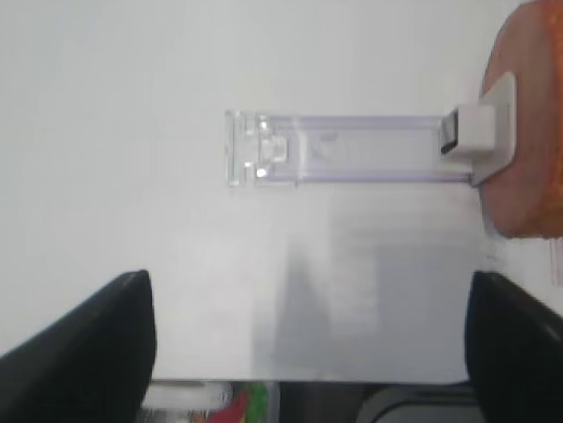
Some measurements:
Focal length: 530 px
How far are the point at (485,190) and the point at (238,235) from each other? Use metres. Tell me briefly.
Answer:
The Euclidean distance from the point at (485,190) to the point at (238,235) measures 0.124 m.
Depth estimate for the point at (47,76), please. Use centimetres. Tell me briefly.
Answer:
The distance from the camera to the point at (47,76) is 28.6 cm.
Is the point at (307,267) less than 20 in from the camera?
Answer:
Yes
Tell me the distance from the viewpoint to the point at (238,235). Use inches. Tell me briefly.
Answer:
The camera sees the point at (238,235) at a depth of 10.8 in.
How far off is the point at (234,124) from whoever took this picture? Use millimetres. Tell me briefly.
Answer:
The point at (234,124) appears at a camera distance of 278 mm.
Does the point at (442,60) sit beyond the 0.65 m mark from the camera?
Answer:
No
